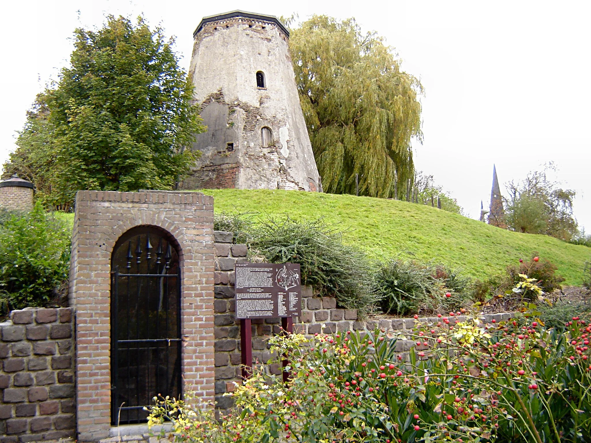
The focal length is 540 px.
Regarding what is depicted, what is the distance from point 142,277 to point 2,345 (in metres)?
1.82

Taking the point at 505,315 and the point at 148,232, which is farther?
the point at 505,315

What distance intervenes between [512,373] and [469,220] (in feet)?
56.5

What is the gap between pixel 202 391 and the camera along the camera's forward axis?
22.8 ft

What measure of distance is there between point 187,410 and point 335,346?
4.53ft

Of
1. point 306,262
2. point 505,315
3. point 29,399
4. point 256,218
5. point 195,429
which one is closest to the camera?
point 195,429

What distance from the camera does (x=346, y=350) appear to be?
4688 mm

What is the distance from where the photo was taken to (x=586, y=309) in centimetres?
1047

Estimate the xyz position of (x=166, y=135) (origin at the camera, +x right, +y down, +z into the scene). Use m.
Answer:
(-4.42, -2.94, 18.42)

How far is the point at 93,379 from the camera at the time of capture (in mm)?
6492

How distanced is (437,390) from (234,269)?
420 centimetres

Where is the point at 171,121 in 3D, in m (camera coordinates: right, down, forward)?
(-4.30, -3.48, 18.73)

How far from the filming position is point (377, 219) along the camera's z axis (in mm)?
17391

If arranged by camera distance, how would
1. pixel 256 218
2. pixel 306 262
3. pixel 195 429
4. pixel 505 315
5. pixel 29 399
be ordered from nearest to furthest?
1. pixel 195 429
2. pixel 29 399
3. pixel 306 262
4. pixel 505 315
5. pixel 256 218

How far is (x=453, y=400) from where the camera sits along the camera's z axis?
3736 millimetres

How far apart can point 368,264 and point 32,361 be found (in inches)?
234

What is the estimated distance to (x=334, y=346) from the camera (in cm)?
475

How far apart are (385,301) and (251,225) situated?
3049 mm

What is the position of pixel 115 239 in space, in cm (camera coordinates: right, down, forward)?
(-228, 23, 682)

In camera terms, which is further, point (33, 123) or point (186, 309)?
point (33, 123)

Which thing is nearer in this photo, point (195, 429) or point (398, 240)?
point (195, 429)

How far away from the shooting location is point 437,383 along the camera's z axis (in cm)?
388

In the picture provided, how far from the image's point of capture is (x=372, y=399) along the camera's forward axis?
150 inches
